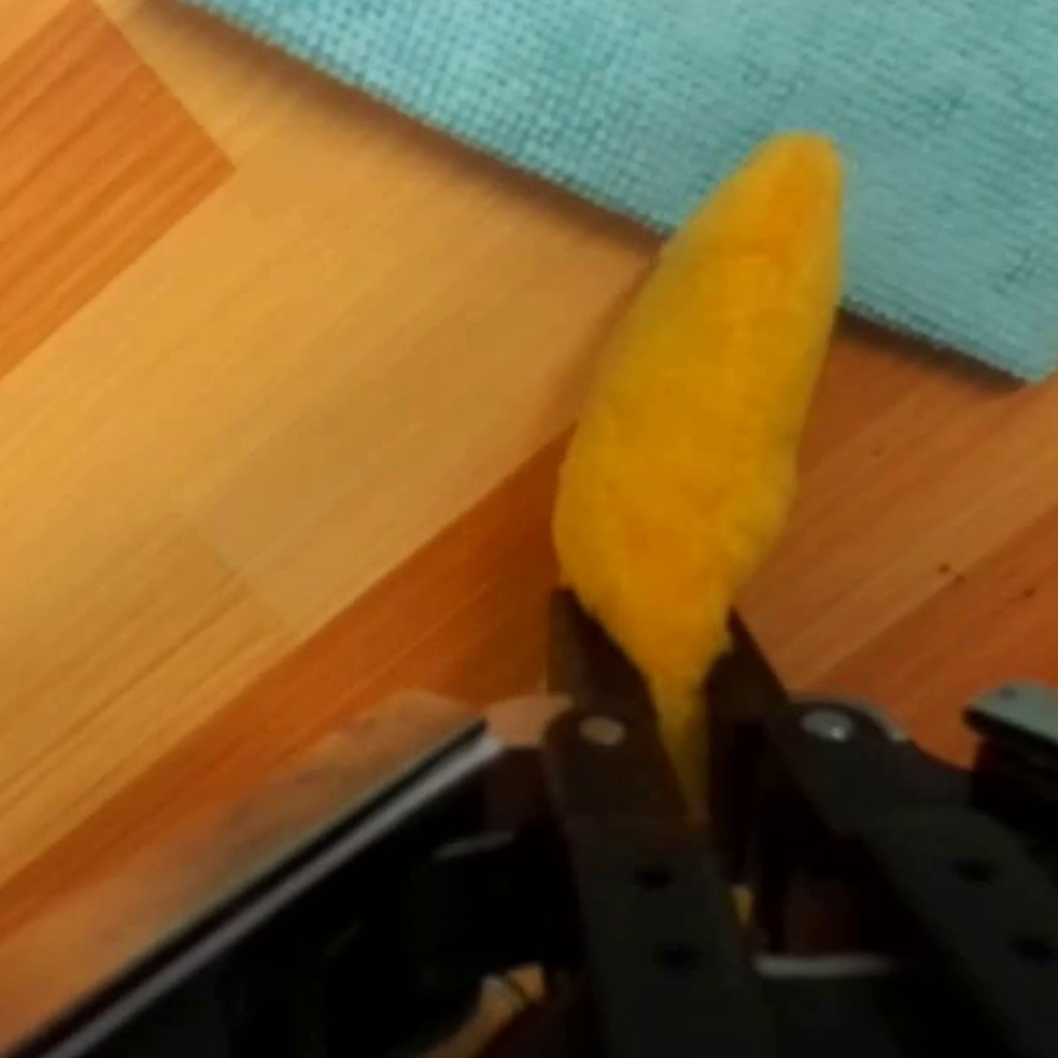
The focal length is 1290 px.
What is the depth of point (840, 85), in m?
0.174
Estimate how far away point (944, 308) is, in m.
0.185
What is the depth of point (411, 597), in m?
0.203
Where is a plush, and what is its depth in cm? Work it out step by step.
Pixel: (703, 409)
Endpoints: (624, 653), (786, 134)
Apparent size = √((786 − 624)² + (653 − 134)²) = 544 px
Real size ≈ 6.5 cm
Distance from the camera = focal length × real size / apparent size = 1290 × 6.5 / 544 = 15.4 cm
